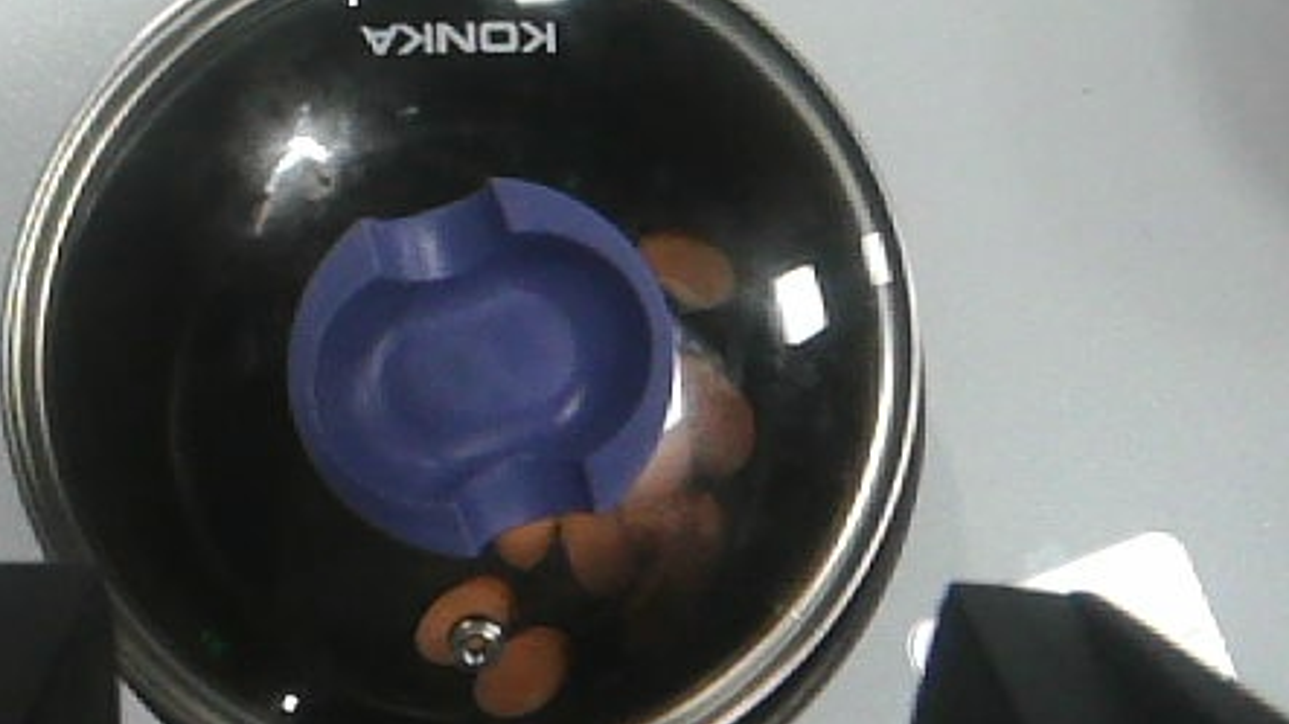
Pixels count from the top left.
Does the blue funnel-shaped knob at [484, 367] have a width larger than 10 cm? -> No
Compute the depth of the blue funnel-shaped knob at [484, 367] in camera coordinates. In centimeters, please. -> About 23.2 cm
